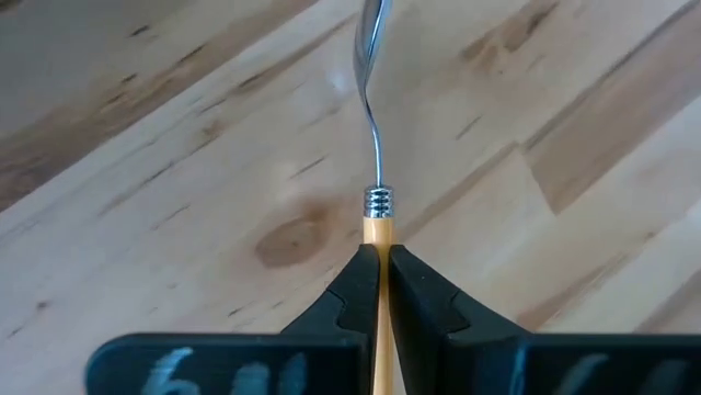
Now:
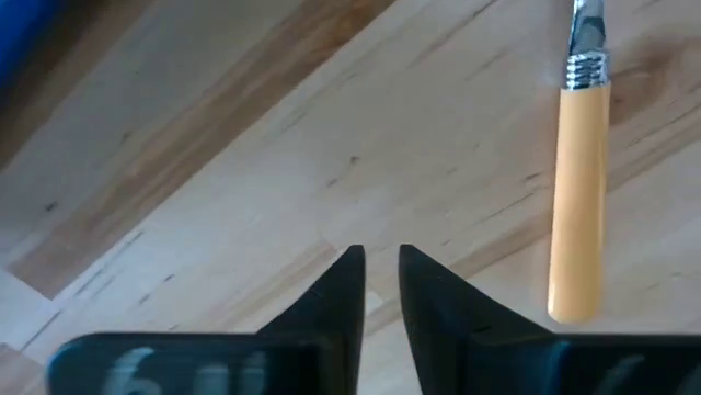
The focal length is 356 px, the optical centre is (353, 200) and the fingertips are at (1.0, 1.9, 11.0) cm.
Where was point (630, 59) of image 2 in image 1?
[294, 212]
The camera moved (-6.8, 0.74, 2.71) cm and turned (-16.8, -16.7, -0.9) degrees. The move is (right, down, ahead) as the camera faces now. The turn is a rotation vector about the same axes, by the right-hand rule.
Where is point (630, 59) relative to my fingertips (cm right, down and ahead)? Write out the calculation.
Same point in image 1: (294, 212)
Lens distortion: small
Corrected for the turn = (294, 212) rotated by (16.8, 16.7, 0.9) degrees = (400, 105)
Disparity in x = 400 - 630 = -230 px
Pixels from centre = 400 - 353 = 47 px
Depth = (focal length * move right - pixels from centre * move ahead) / disparity = (356 * (-6.8) - 47 * 2.71) / (-230) = (-2420.8 - 127.37) / (-230) = -2548.17 / (-230) = 11.1 cm
Right of the camera: about 8.8 cm
Down from the camera: about -4.4 cm
Offset = (right, down, depth) - fingertips = (8.8, -4.4, 11.1) - (1.0, 1.9, 11.0) = (7.8, -6.3, 0.1) cm
Between the fingers? no
